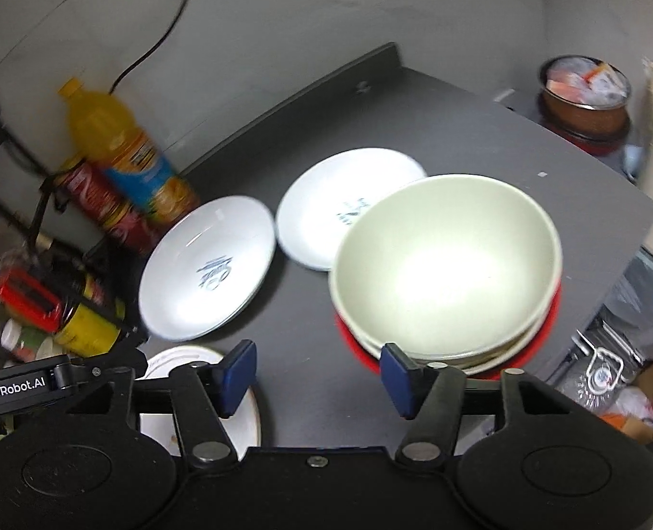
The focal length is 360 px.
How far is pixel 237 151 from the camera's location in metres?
0.539

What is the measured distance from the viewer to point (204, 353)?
1.105ft

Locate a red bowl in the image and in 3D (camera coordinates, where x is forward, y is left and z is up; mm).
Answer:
[539, 339], at (198, -138, -48)

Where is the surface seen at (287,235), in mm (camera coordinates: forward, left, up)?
(392, 43, 33)

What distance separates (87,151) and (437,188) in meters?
0.402

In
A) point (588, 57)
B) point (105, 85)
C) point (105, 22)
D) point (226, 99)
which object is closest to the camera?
point (105, 22)

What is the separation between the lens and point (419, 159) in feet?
1.398

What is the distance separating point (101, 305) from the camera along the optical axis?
0.386m

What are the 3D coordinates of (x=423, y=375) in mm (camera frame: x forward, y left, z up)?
(97, -28, -32)

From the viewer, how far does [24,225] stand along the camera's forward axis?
0.289 metres

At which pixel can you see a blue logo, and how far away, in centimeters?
(210, 265), 44.5 centimeters

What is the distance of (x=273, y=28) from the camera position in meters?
0.446

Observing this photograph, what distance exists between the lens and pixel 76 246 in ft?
1.420

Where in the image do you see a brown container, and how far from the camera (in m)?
(586, 95), 0.538 m

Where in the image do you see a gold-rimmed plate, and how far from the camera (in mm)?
(242, 425), 286 mm

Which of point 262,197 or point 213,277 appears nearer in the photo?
point 213,277

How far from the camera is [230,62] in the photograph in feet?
1.486

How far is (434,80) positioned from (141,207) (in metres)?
0.495

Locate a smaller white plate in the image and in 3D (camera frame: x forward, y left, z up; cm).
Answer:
[337, 196], at (42.3, -1.3, 8.2)

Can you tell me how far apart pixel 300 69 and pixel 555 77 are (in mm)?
576

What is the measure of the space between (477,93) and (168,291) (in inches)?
30.43

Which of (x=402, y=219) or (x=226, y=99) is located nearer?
(x=402, y=219)
